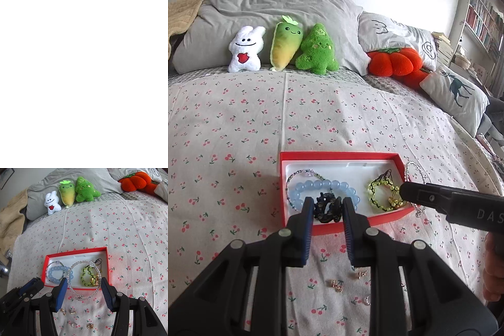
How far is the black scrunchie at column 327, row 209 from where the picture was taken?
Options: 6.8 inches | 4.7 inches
4.7 inches
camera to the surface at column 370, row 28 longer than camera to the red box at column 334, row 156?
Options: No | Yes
Yes
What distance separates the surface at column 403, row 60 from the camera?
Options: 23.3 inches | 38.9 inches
23.3 inches
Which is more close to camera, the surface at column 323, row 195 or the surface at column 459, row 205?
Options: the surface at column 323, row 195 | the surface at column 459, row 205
the surface at column 459, row 205
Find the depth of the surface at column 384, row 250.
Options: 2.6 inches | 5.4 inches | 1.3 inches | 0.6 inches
2.6 inches
